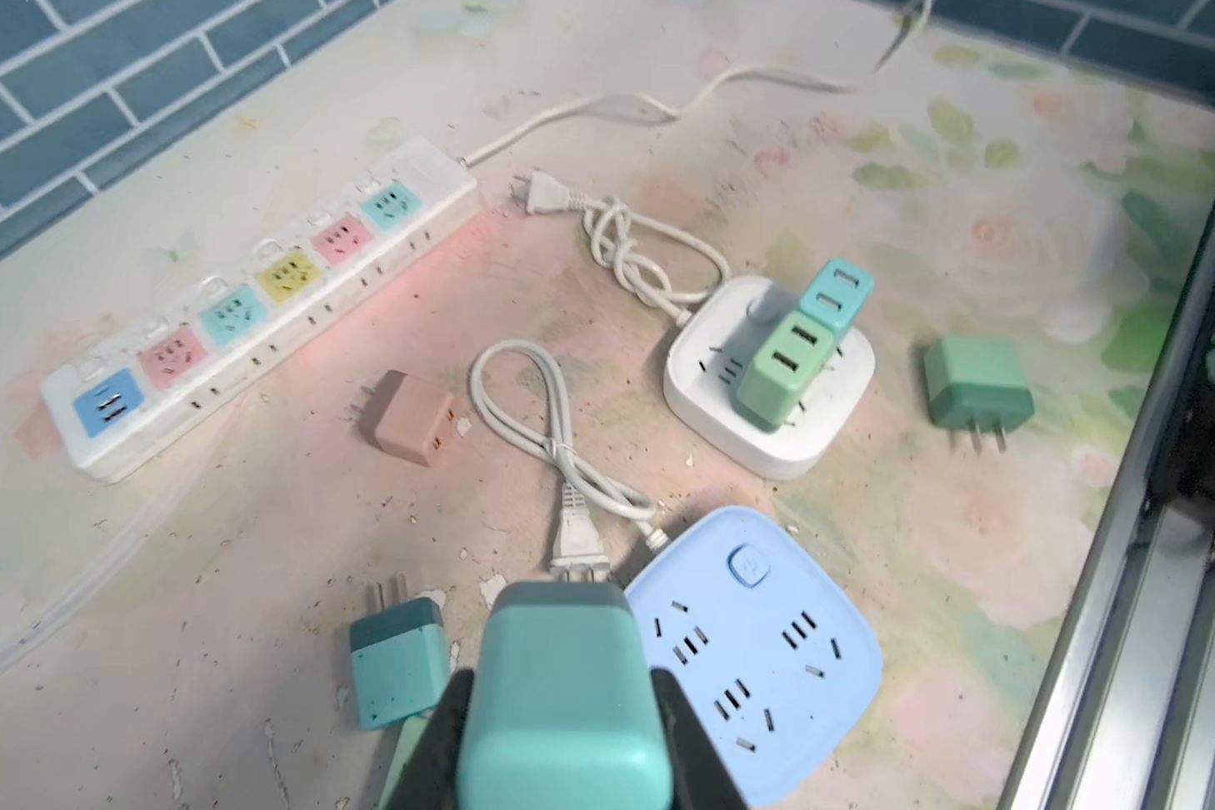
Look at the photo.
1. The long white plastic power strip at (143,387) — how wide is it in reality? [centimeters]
I'd put it at 6.9 centimeters.
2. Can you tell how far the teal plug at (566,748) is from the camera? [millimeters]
About 64 millimeters from the camera.
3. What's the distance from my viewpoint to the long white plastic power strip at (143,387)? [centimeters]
That's 33.5 centimeters.
